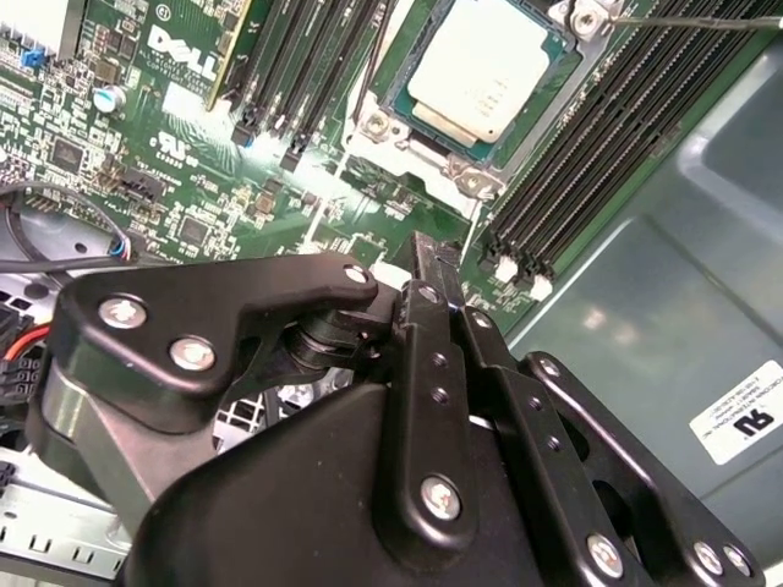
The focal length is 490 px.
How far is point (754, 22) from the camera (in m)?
0.119
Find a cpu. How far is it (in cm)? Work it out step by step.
Pixel: (491, 73)
Edge pixels: (431, 40), (527, 100)
Apparent size = √((527 − 431)² + (100 − 40)²) = 113 px
Actual size ≈ 4.3 cm
Depth = focal length × actual size ÷ apparent size = 490 × 4.3 ÷ 113 = 18.6 cm
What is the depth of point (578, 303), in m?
0.221
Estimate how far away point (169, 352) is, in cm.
6.8
